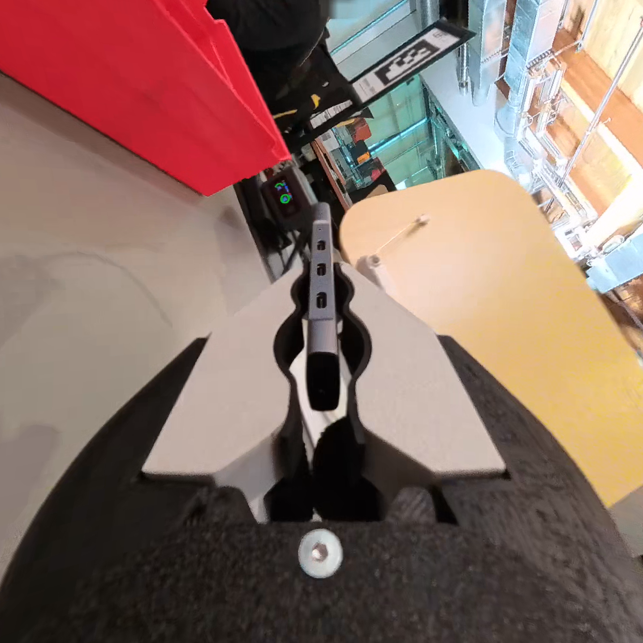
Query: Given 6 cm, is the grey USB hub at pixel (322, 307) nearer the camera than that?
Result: no
